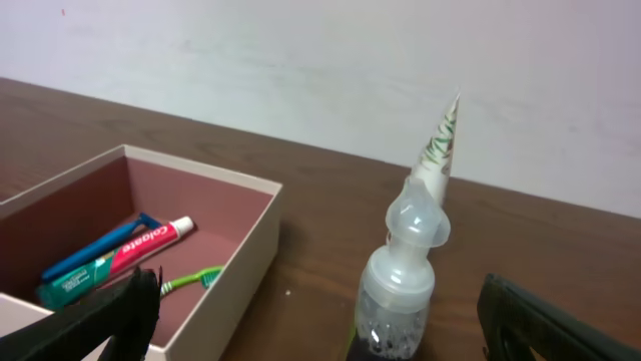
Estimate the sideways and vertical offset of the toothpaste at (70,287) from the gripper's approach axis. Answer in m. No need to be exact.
0.22 m left, then 0.13 m down
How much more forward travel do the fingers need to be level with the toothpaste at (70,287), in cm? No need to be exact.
14 cm
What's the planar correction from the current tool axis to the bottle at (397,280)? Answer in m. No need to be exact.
0.04 m right, then 0.05 m down
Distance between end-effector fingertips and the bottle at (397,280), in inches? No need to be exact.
4 in
